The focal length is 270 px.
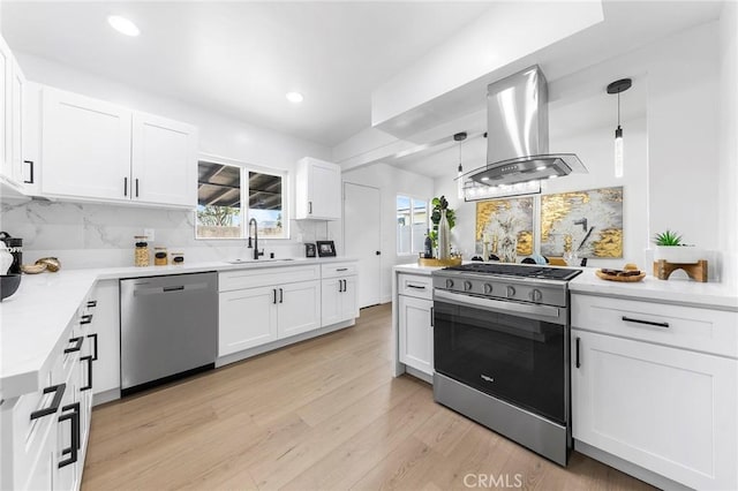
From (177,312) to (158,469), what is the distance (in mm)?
1140

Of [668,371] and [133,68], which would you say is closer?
[668,371]

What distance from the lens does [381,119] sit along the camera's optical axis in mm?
2592

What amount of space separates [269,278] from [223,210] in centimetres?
109

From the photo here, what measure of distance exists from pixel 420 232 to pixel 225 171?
4.12m

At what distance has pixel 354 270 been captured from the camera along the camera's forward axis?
377 cm

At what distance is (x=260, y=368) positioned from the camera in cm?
254

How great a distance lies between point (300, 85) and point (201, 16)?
0.92 m

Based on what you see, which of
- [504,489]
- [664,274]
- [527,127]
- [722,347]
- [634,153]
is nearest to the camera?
[722,347]

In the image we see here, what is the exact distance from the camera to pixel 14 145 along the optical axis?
162 centimetres

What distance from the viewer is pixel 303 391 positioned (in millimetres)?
2137

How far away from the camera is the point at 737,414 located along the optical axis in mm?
1050

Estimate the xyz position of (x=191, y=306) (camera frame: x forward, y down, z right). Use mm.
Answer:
(2320, 514, -1503)

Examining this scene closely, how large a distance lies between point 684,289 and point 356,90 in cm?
275

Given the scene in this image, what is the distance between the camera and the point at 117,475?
4.50 feet

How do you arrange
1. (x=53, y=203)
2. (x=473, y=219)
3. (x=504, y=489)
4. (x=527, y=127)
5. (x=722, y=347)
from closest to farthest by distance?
(x=722, y=347) < (x=504, y=489) < (x=527, y=127) < (x=53, y=203) < (x=473, y=219)

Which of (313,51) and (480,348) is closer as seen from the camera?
(480,348)

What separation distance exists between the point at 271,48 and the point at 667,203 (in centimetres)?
285

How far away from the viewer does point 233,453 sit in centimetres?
152

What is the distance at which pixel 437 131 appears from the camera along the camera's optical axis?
278cm

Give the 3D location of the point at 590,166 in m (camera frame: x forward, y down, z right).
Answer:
(4.07, -1.18, 3.31)

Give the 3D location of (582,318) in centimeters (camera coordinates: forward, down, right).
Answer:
(141, 38, 110)

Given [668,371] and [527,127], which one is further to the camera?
[527,127]
